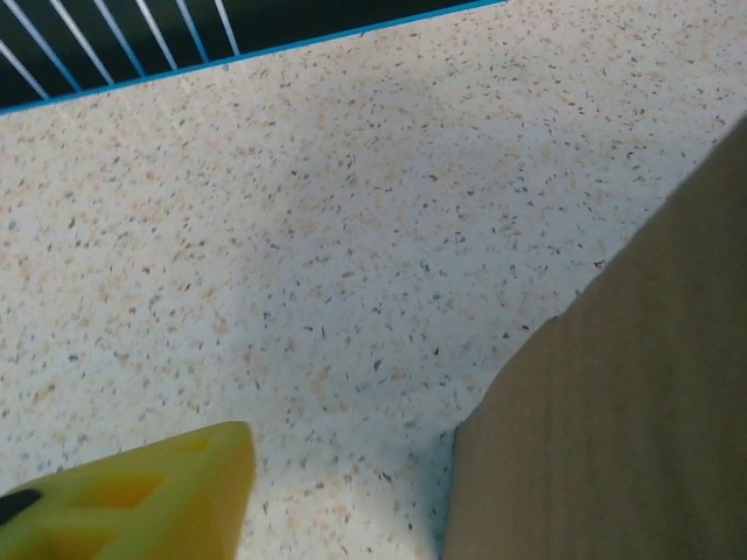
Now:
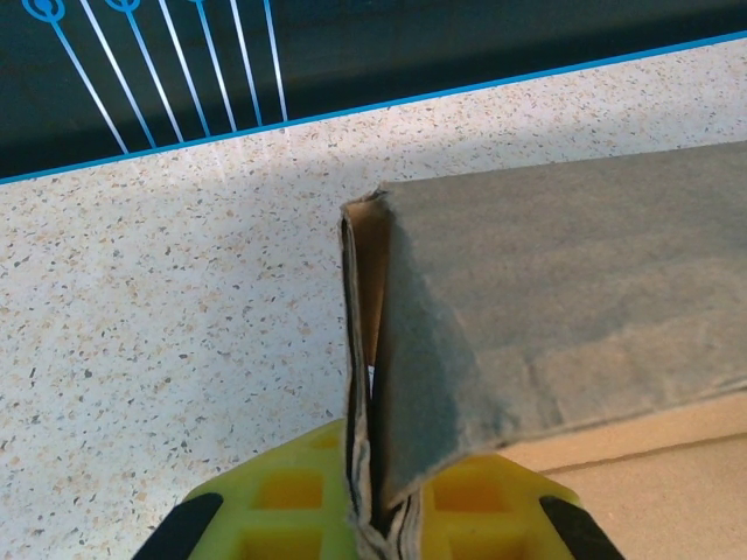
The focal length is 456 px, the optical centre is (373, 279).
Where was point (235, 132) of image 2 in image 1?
[173, 70]
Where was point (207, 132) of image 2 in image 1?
[140, 71]
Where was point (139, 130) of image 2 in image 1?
[55, 71]
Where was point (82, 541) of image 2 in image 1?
out of view
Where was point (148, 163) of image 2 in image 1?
[62, 112]
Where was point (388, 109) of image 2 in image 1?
[361, 35]
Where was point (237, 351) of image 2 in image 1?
[137, 353]
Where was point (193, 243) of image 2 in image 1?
[102, 213]
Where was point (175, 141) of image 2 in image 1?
[103, 83]
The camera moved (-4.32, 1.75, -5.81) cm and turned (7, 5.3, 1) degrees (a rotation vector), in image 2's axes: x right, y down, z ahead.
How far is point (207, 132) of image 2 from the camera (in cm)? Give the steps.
In image 1: (140, 71)
Lens distortion: small
With the camera's turn undone = (140, 71) rotated by (-7, -5.3, -1) degrees = (94, 131)
Parallax in x = 94 - 207 = -113 px
Pixels from centre = 94 - 373 = -279 px
Depth = (focal length · move right - pixels from centre · move ahead) / parallax = (456 · (-4.32) - (-279) · (-5.81)) / (-113) = (-1969.92 - 1620.99) / (-113) = -3590.91 / (-113) = 31.8 cm
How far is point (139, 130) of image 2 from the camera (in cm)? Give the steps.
In image 1: (55, 71)
Lens distortion: small
With the camera's turn undone = (55, 71) rotated by (-7, -5.3, -1) degrees = (2, 129)
Parallax in x = 2 - 139 = -137 px
Pixels from centre = 2 - 373 = -371 px
Depth = (focal length · move right - pixels from centre · move ahead) / parallax = (456 · (-4.32) - (-371) · (-5.81)) / (-137) = (-1969.92 - 2155.51) / (-137) = -4125.43 / (-137) = 30.1 cm
